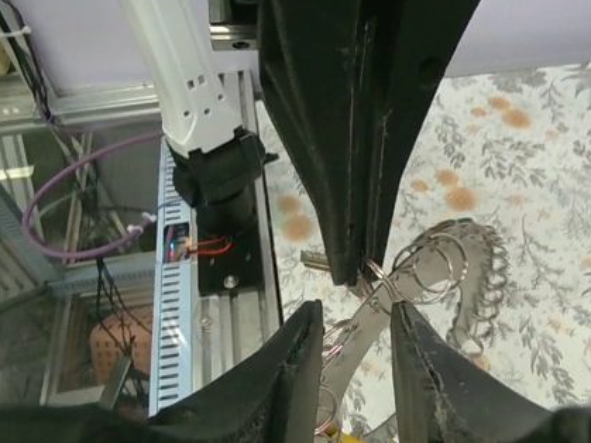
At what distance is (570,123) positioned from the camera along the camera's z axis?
2.404ft

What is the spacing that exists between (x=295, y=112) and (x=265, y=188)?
1.715ft

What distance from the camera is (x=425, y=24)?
132 mm

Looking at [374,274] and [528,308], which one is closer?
[374,274]

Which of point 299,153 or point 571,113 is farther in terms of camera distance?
point 571,113

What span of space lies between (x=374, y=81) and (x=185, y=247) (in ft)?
1.718

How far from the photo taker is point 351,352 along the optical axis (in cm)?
19.5

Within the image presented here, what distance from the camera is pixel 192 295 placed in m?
0.605

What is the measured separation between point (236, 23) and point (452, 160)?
561mm

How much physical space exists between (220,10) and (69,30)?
0.691m

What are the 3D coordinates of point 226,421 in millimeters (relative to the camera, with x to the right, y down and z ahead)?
(-9, 26, 71)

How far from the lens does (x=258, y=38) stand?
0.171 metres

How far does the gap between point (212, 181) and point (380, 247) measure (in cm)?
38.8

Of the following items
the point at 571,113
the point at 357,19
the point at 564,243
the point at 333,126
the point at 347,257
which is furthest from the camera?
the point at 571,113

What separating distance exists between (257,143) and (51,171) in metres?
0.357

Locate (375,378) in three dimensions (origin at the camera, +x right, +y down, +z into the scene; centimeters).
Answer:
(7.7, 15.2, 52.3)

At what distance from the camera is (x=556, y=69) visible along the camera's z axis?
0.812 m

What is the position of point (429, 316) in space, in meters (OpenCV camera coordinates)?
(0.137, 0.098, 0.553)

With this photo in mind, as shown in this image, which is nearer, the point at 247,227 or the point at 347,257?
the point at 347,257

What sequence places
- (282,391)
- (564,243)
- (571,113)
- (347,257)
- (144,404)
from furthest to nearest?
1. (571,113)
2. (564,243)
3. (144,404)
4. (347,257)
5. (282,391)

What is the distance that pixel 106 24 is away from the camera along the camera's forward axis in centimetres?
78.9

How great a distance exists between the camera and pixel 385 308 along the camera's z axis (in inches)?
7.31

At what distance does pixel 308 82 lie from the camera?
14.3 cm
